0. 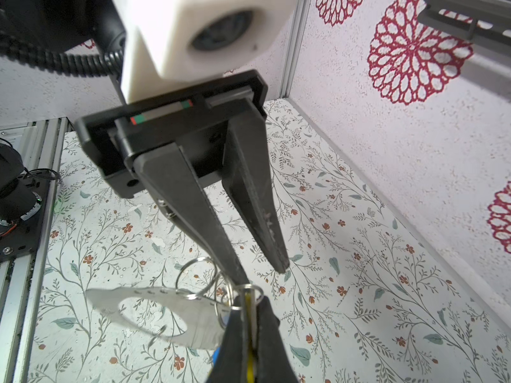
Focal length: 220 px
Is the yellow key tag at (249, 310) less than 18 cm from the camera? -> yep
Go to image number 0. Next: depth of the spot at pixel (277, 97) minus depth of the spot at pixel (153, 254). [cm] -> Estimated 46 cm.
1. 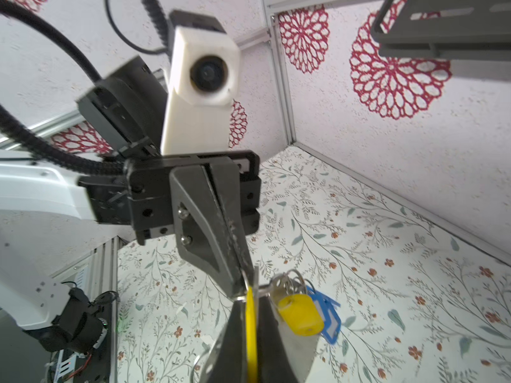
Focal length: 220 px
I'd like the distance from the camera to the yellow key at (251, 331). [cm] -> That's 7 cm.
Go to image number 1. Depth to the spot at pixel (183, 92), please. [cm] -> 12 cm, roughly.
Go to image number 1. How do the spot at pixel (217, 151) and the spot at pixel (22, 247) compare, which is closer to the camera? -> The spot at pixel (217, 151) sits closer.
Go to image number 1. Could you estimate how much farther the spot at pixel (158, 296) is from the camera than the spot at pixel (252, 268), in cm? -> It's 42 cm deeper.
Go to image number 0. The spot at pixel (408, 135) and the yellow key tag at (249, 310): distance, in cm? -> ~56 cm
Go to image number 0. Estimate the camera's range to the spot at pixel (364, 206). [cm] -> The depth is 52 cm.
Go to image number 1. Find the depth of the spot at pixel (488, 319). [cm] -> Roughly 34 cm from the viewpoint.
